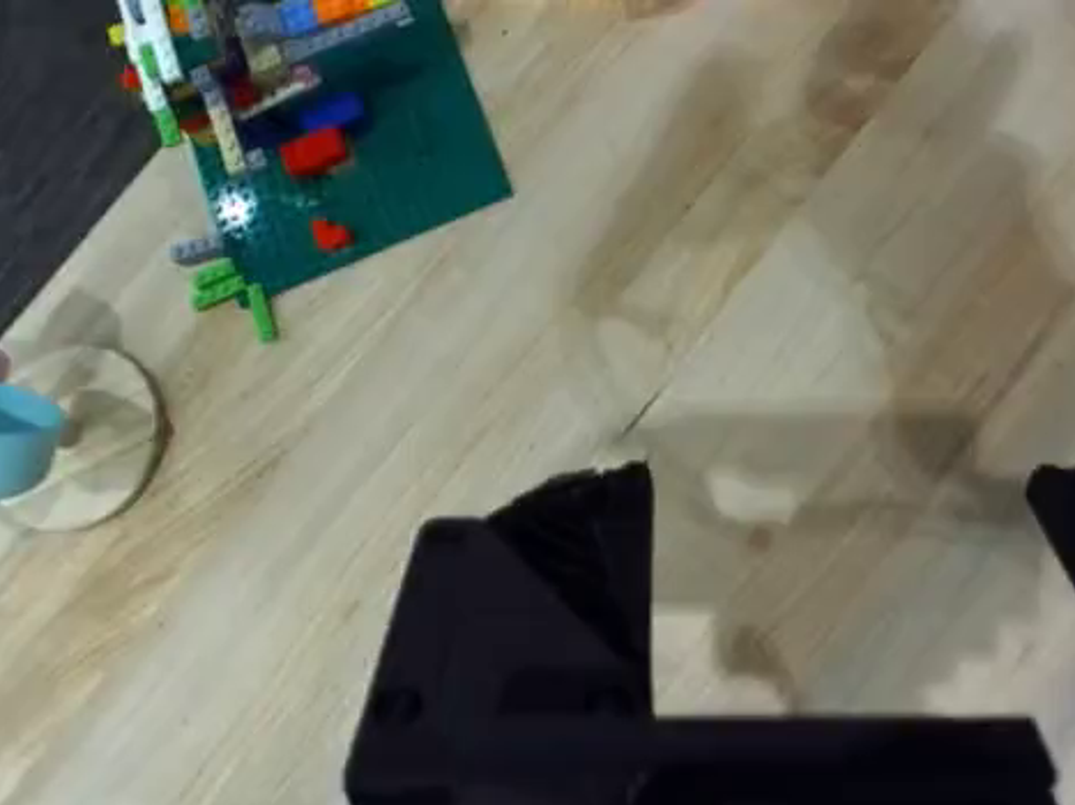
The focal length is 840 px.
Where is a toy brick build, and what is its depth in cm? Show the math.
Pixel: (314, 90)
Opposite edges: (199, 169), (473, 88)
Size in the image = sqrt((473 - 199)^2 + (169 - 88)^2) = 286 px
Actual size: about 16.0 cm
Depth = focal length * actual size / size in the image = 840 * 16.0 / 286 = 47.0 cm
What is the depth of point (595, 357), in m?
0.429
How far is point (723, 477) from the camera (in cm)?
41.2
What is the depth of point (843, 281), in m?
0.420
